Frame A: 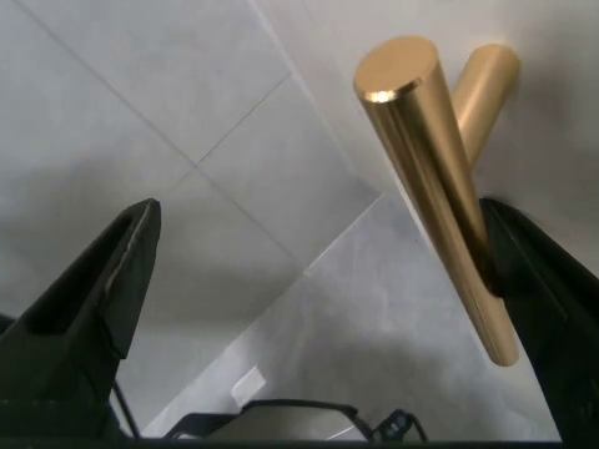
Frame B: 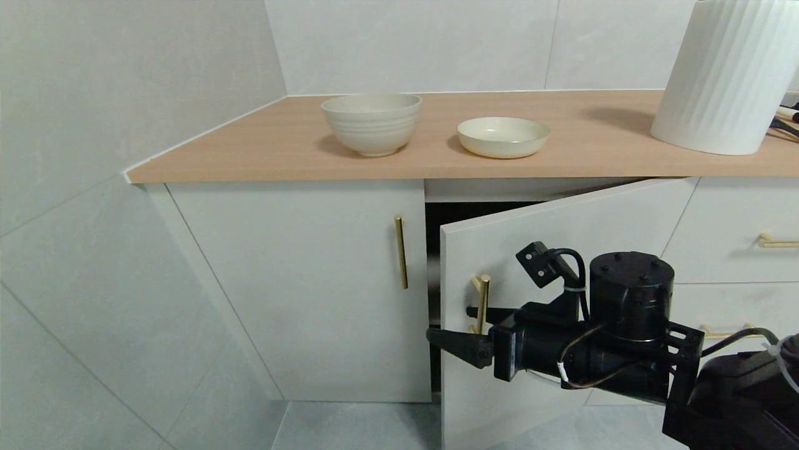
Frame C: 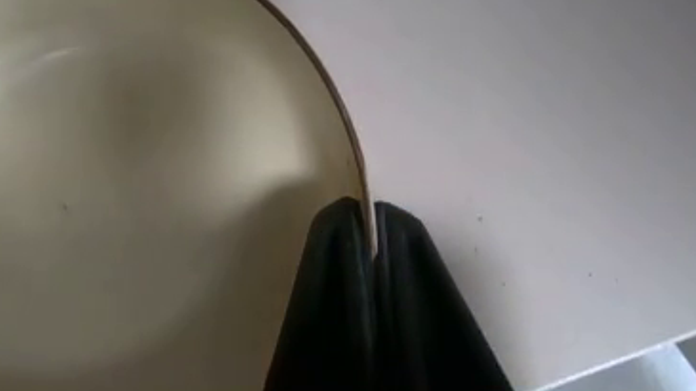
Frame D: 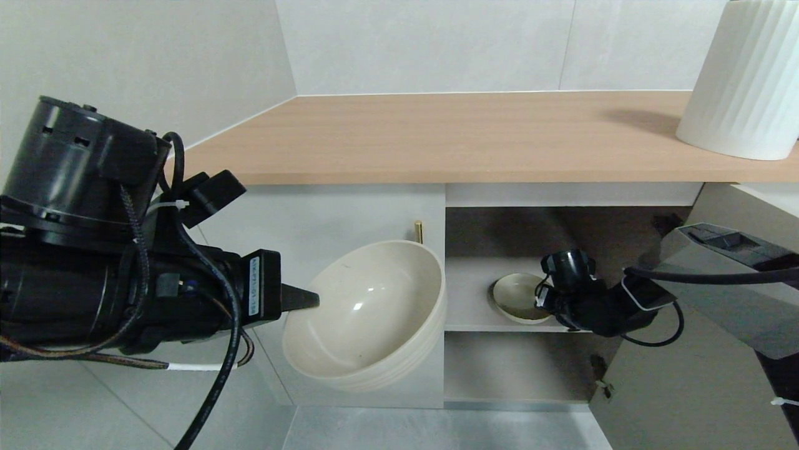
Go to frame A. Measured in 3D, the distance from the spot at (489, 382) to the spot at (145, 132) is 62.2 cm.
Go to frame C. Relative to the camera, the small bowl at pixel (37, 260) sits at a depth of 16.0 cm.
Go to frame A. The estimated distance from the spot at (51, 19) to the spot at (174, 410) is 79.7 cm.
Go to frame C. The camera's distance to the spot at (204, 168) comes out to 15.5 cm.
